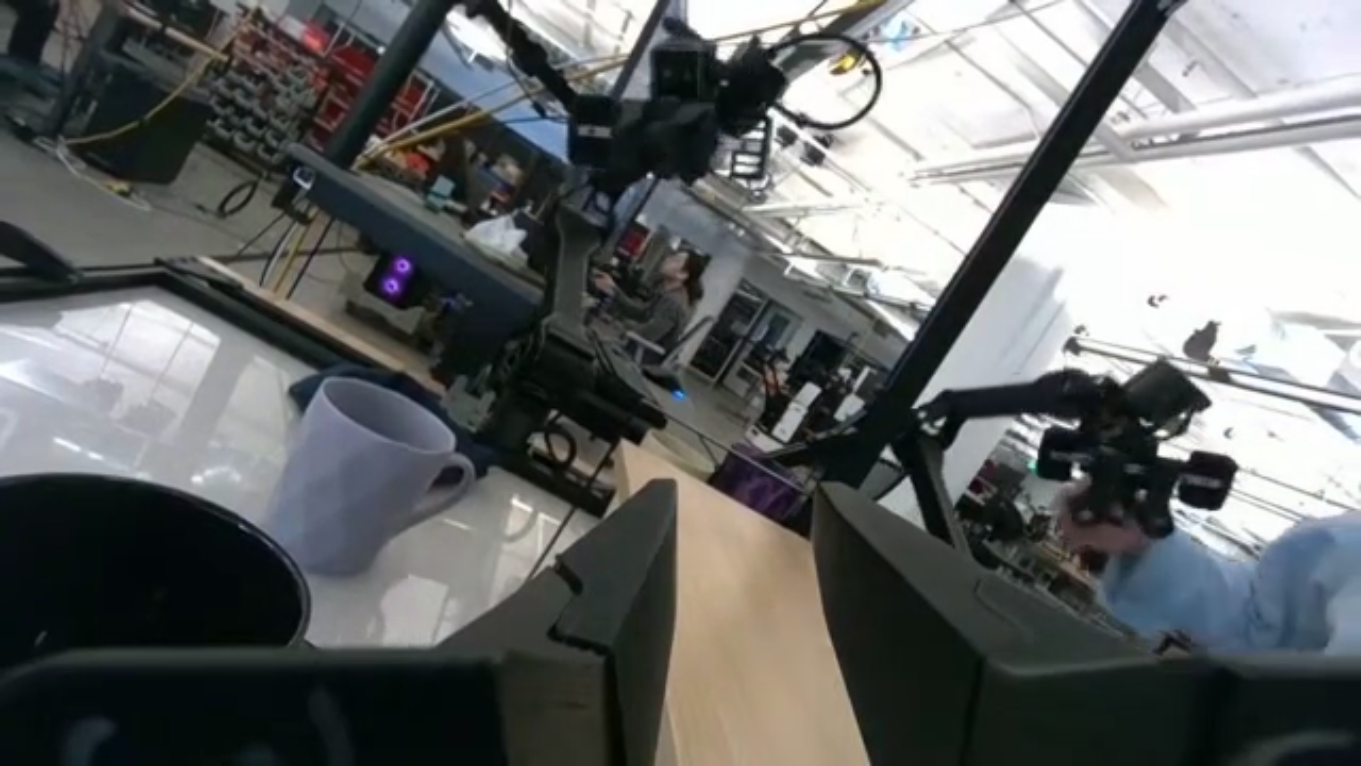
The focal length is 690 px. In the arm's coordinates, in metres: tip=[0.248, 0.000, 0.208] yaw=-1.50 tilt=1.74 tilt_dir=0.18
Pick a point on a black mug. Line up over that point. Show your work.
Black mug: pixel (107, 579)
Going straight down, the gripper lands: below the picture
Offset right in the picture ≈ -0.160 m
Offset up in the picture ≈ 0.147 m
Picture right, in the arm's axes = (cos(yaw), sin(yaw)) = (cos(-1.50), sin(-1.50)) = (0.071, -0.997)
Picture up, in the arm's axes = (-sin(yaw), cos(yaw)) = (0.997, 0.071)
Move = offset right · picture right + offset up · picture up = -0.160 · (0.071, -0.997) + 0.147 · (0.997, 0.071) = (0.135, 0.170) m
Target = tip + move = (0.248, 0.000) + (0.135, 0.170) = (0.383, 0.170) m
Distance to move = √(0.135² + 0.170²) = 0.217 m
Already lined up (within 0.02 m)? 0.217 ≥ 0.02, so no
